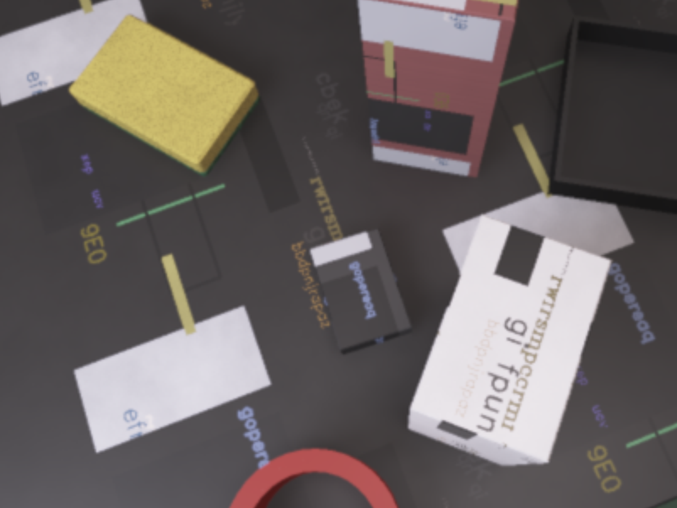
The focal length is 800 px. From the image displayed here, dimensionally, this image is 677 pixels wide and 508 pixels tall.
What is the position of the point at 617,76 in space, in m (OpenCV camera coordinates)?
(0.197, -0.125, 0.549)

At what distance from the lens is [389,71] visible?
1.385 ft

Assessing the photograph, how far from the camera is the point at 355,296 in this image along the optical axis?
50.5cm

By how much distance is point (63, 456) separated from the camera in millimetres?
514

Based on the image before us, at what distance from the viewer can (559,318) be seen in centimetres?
34.8

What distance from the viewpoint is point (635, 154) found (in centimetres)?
53.3

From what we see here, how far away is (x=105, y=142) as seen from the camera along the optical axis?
56.9 cm

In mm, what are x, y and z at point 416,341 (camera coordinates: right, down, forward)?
(51, 57, 515)

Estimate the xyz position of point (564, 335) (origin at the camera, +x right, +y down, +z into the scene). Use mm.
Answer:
(100, 36, 346)

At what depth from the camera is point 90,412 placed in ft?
1.706

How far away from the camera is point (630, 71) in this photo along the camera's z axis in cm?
54.9

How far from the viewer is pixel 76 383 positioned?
0.526 meters
